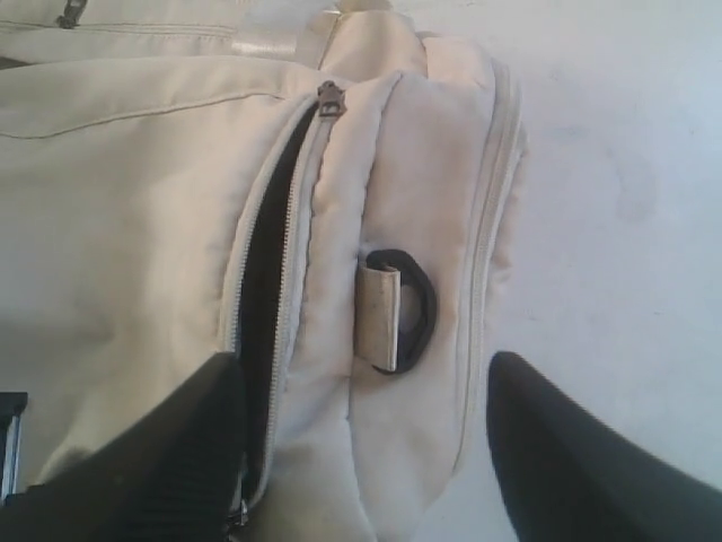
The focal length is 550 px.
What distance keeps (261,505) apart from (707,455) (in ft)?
0.933

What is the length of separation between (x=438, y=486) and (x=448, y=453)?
0.49 inches

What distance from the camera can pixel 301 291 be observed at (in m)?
0.220

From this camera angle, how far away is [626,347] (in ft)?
1.195

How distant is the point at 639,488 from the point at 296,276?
0.159 m

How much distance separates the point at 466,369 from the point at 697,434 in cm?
21.7

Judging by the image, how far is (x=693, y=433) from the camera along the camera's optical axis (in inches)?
13.67

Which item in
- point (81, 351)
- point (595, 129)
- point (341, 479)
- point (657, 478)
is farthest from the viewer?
point (595, 129)

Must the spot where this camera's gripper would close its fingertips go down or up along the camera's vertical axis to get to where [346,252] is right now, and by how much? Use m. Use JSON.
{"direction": "up", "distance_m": 0.032}

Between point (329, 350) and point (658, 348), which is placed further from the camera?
point (658, 348)

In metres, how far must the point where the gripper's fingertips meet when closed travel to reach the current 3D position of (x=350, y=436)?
0.105

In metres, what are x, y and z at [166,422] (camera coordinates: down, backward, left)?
(0.027, -0.088, 0.030)

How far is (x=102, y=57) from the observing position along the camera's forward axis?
37.4cm

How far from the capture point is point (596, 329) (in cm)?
36.9

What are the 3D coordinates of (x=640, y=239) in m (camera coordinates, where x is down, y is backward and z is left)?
(-0.005, -0.385, -0.192)

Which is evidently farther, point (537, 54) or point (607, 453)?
point (537, 54)

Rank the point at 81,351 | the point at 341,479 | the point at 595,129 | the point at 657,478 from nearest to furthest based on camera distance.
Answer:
the point at 657,478, the point at 341,479, the point at 81,351, the point at 595,129

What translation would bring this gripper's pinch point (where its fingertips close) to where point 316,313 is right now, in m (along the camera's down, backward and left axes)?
(-0.007, -0.102, 0.019)

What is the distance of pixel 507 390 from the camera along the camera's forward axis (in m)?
0.103

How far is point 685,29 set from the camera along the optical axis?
432mm

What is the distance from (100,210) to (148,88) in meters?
0.081

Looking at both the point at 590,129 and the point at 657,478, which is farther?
the point at 590,129

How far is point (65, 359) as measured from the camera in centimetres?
31.4

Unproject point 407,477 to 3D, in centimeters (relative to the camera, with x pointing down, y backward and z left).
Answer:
(8.8, -21.5, -1.8)

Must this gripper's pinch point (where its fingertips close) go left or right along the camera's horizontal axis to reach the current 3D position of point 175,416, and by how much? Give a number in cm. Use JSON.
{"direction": "left", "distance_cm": 3.1}

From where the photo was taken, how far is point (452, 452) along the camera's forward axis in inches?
8.45

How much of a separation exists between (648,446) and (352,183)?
262 mm
